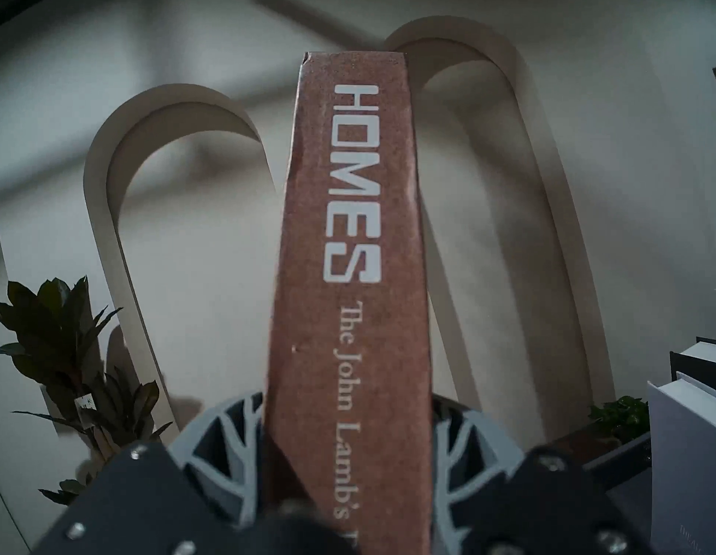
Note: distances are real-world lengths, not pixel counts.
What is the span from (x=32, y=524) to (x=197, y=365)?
1.444 meters

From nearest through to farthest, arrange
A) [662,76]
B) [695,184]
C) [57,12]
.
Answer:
1. [57,12]
2. [695,184]
3. [662,76]

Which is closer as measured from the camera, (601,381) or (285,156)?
(285,156)

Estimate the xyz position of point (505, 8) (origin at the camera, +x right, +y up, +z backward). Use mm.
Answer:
(717, 1298, -1576)

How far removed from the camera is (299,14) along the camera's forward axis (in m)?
1.478

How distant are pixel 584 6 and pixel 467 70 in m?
0.763

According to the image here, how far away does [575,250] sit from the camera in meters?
1.675

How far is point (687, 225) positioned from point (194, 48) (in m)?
2.552

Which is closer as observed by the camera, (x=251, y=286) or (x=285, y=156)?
(x=285, y=156)

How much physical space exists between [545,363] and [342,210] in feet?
6.518

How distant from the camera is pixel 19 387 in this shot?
58.67 inches

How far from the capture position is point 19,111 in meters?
1.337

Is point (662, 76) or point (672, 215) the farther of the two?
point (662, 76)

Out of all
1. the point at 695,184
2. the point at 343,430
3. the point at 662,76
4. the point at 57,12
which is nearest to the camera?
the point at 343,430

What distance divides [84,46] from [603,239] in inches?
101.14

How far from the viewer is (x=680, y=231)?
166.0cm

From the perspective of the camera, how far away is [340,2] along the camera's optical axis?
1.496 meters

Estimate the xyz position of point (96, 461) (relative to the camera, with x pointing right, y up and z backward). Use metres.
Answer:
(-1.161, -0.816, -1.379)

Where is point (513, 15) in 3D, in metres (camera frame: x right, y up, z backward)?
(0.755, 1.264, -1.580)

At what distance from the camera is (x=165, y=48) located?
1416 millimetres

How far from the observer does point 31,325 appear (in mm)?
1074

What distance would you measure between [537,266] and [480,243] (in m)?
0.326

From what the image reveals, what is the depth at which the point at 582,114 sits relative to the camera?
1607mm
